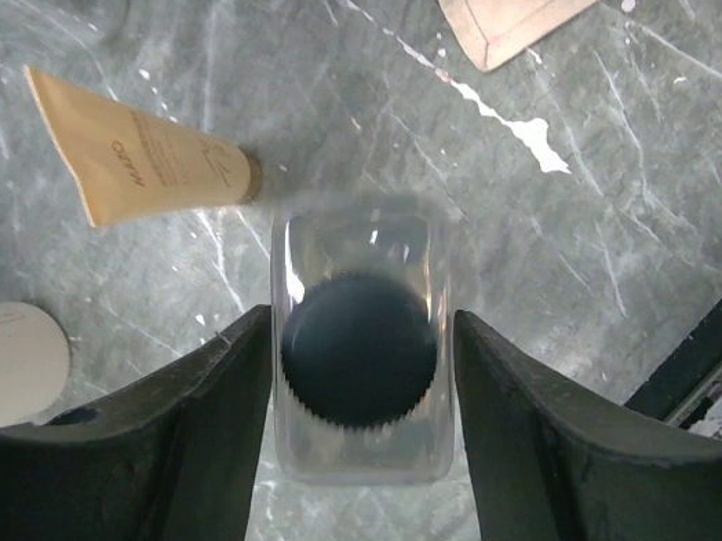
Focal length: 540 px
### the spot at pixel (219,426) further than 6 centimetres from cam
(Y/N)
Y

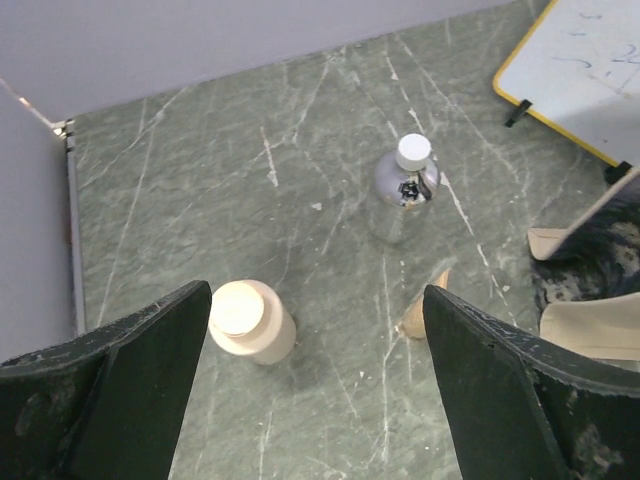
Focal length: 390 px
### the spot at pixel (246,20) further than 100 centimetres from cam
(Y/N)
N

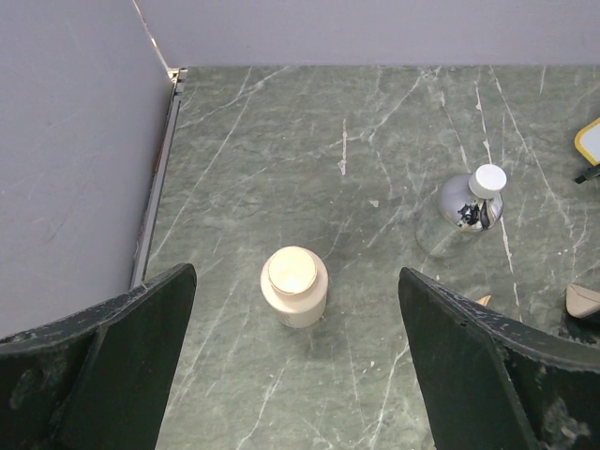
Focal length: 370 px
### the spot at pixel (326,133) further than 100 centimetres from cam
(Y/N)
N

